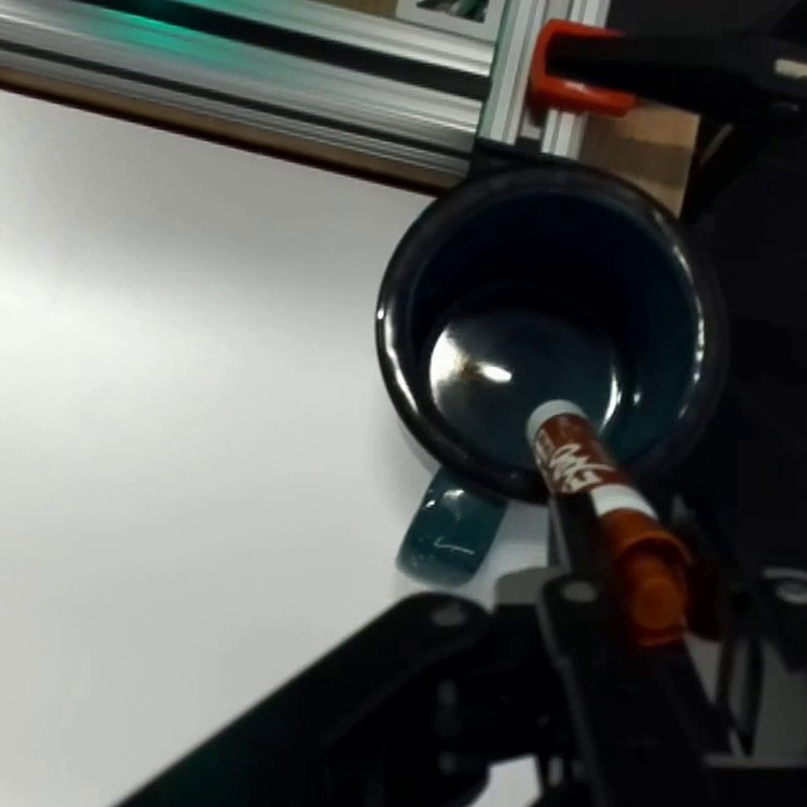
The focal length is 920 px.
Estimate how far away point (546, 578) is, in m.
0.14
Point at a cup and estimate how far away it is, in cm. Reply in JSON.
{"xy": [550, 288], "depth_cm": 33.2}
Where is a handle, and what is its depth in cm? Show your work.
Pixel: (450, 534)
Edge pixels: (414, 515), (487, 552)
Size in pixels = √((487 − 414)² + (552 − 515)²) = 82 px
Actual size ≈ 2.5 cm
Distance from the camera = focal length × actual size / size in pixels = 920 × 2.5 / 82 = 28.0 cm
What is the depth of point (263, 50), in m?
0.33
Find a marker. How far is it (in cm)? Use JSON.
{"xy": [578, 465], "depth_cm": 18.9}
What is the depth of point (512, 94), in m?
0.33
